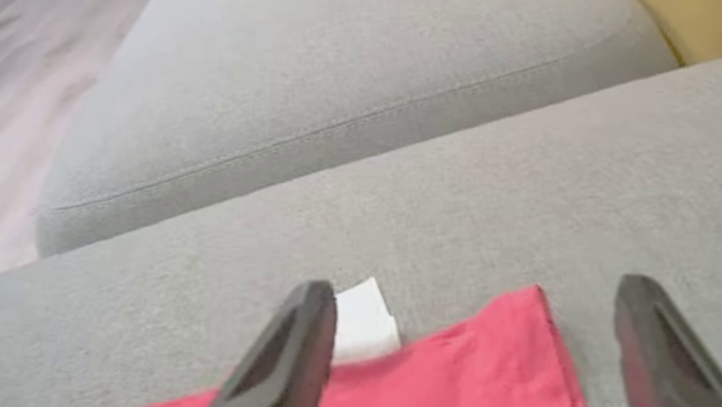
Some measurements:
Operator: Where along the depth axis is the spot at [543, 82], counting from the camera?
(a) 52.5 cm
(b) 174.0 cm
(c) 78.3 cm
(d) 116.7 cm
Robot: (a) 52.5 cm
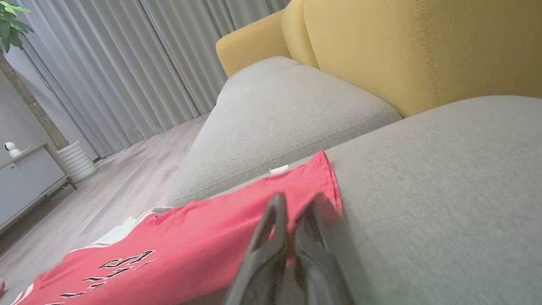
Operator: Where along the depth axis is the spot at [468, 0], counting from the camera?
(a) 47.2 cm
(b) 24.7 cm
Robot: (a) 47.2 cm
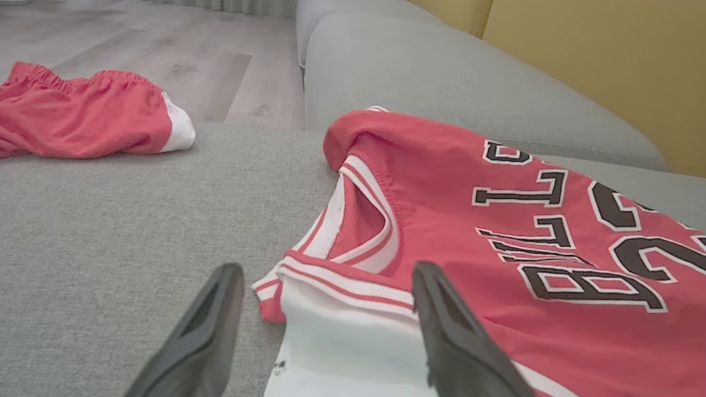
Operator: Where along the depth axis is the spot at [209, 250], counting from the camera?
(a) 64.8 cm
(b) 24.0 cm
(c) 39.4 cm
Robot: (b) 24.0 cm
